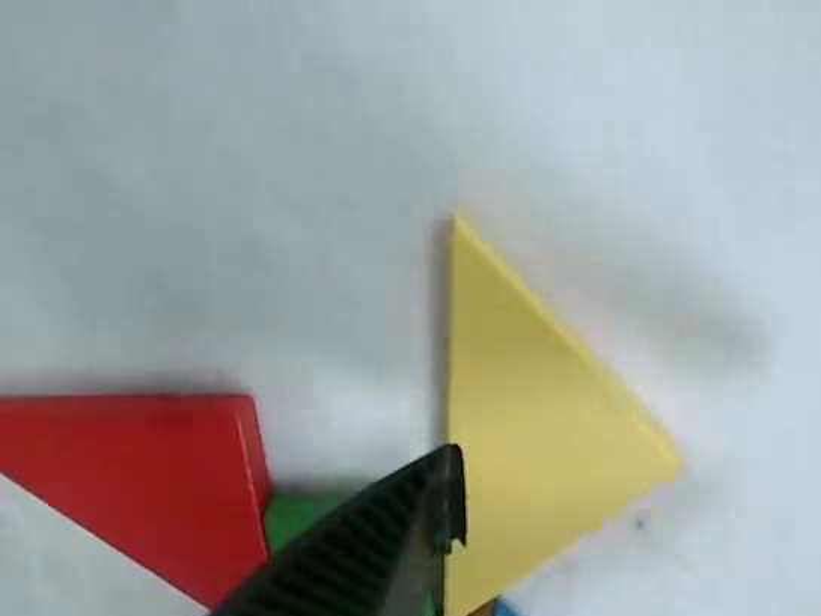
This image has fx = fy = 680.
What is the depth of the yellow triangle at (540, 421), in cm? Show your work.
Physical size ≈ 4.8 cm
Endpoints: (442, 420), (658, 423)
Size in pixels = √((658 − 442)² + (423 − 420)²) = 216 px
Depth = focal length × physical size / size in pixels = 680 × 4.8 / 216 = 15.1 cm
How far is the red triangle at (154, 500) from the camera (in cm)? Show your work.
Physical size ≈ 5.1 cm
Endpoints: (42, 500), (265, 500)
Size in pixels = 265 − 42 = 223 px
Depth = focal length × physical size / size in pixels = 680 × 5.1 / 223 = 15.6 cm
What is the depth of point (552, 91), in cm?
12.5
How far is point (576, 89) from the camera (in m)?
0.125
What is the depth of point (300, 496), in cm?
16.0
